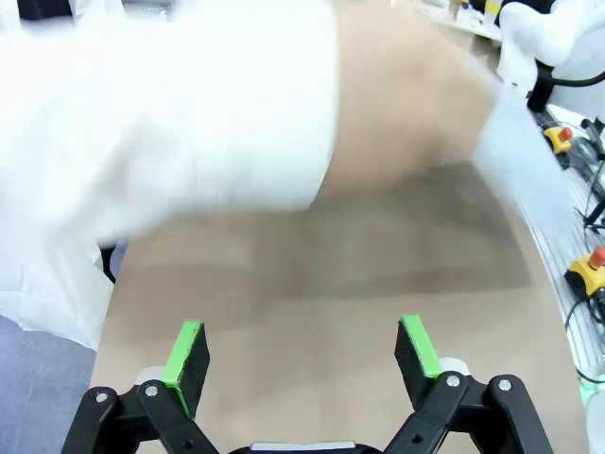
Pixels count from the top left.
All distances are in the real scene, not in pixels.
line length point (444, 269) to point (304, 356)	21.5 cm
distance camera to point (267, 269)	40.7 cm
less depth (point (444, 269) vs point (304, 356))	point (304, 356)
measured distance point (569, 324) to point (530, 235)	24.6 cm
